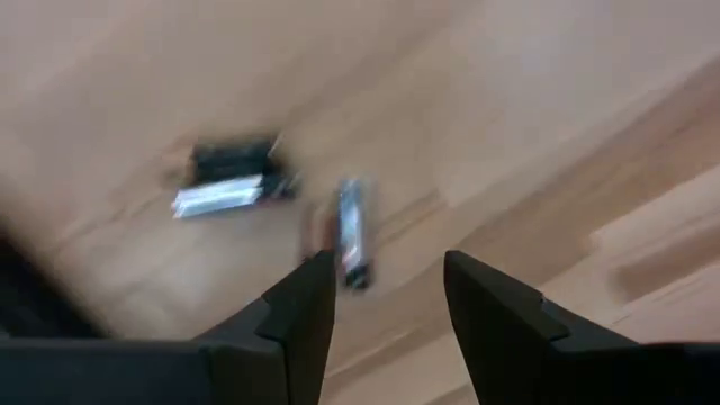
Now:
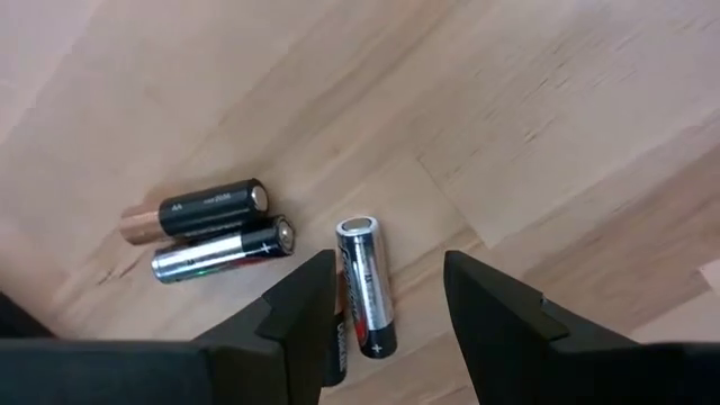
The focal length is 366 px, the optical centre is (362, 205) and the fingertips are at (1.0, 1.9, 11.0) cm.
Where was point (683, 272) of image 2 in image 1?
[583, 235]
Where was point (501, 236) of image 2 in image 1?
[460, 198]
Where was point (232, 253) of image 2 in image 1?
[245, 198]
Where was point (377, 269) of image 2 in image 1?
[364, 218]
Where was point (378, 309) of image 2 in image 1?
[359, 251]
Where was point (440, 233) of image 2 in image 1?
[416, 193]
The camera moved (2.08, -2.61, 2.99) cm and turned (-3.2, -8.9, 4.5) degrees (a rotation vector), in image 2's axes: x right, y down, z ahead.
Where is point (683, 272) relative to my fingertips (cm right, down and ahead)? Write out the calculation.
Same point in image 1: (583, 235)
Lens distortion: small
Corrected for the turn = (583, 235) rotated by (3.2, 8.9, -4.5) degrees = (670, 195)
Shift in y = 195 − 272 = -77 px
Pixels from centre = 195 − 205 = -10 px
Depth = (focal length × move down − pixels from centre × move ahead) / shift = (366 × (-2.61) − (-10) × 2.99) / (-77) = (-955.26 − (-29.9)) / (-77) = -925.36 / (-77) = 12.0 cm
Right of the camera ≈ 10.7 cm
Down from the camera ≈ 2.2 cm
Offset = (right, down, depth) − fingertips = (10.7, 2.2, 12.0) − (1.0, 1.9, 11.0) = (9.7, 0.3, 1.0) cm
Between the fingers? no
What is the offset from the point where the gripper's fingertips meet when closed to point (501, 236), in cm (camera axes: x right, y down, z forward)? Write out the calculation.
Same point in image 1: (460, 198)
Lens distortion: small
Corrected for the turn = (460, 198) rotated by (3.2, 8.9, -4.5) degrees = (523, 166)
Shift in y = 166 − 236 = -70 px
Pixels from centre = 166 − 205 = -39 px
Depth = (focal length × move down − pixels from centre × move ahead) / shift = (366 × (-2.61) − (-39) × 2.99) / (-70) = (-955.26 − (-116.61)) / (-70) = -838.65 / (-70) = 12.0 cm
Right of the camera = (x − centre x) × depth / focal length = (501 − 362) × 12.0 / 366 = 4.6 cm
Down from the camera = (y − centre y) × depth / focal length = (236 − 205) × 12.0 / 366 = 1.0 cm
Offset = (right, down, depth) − fingertips = (4.6, 1.0, 12.0) − (1.0, 1.9, 11.0) = (3.6, -0.9, 1.0) cm
Between the fingers? maybe
